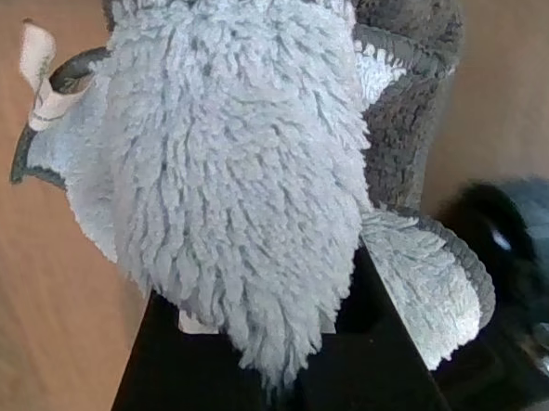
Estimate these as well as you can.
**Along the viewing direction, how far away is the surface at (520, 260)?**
The surface at (520, 260) sits about 49.5 centimetres away.

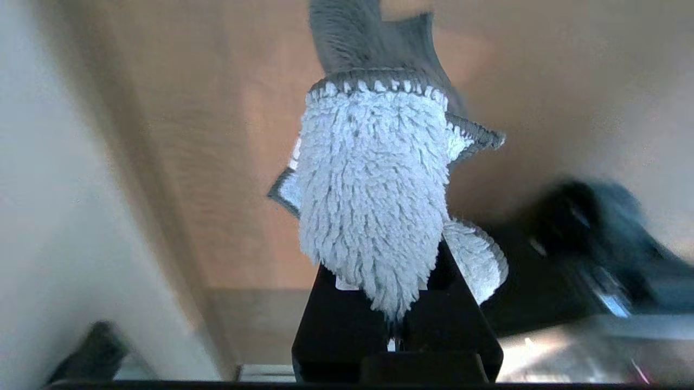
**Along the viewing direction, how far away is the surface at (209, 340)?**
The surface at (209, 340) sits about 72.2 centimetres away.

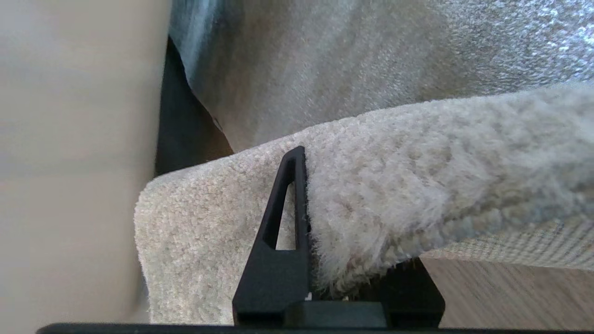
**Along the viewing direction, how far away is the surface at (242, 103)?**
The surface at (242, 103) sits about 44.0 centimetres away.

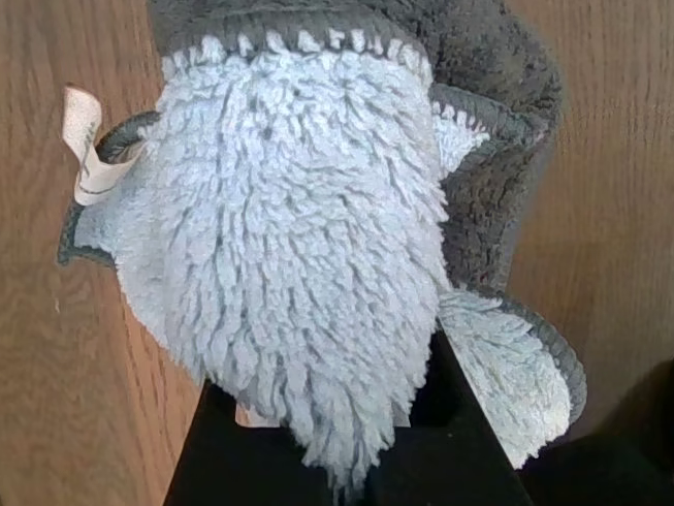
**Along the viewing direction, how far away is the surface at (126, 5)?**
The surface at (126, 5) sits about 39.4 centimetres away.

